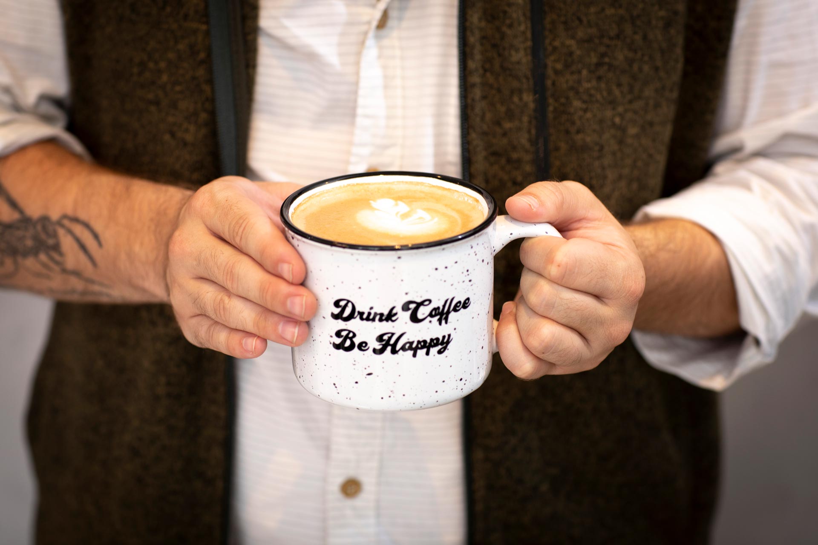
Query: The length of the black mug rim is what? Roughly is fine. Reply in plain English.
Result: Measured along its longest side, the black mug rim is about 93 millimeters.
Query: Let's figure out how wide the mug handle is. Roughly is fine. Reply in plain English.
Result: Side to side, the width of the mug handle is about 31 millimeters.
Query: The length of the coffee foam is what? Roughly is fine. Reply in plain English.
Result: The real-world length of the coffee foam comes to approximately 88 millimeters.
Query: distance from camera to the black mug rim? Roughly is fine. Reply in plain English.
Result: The range from the camera to the black mug rim is 392 millimeters.
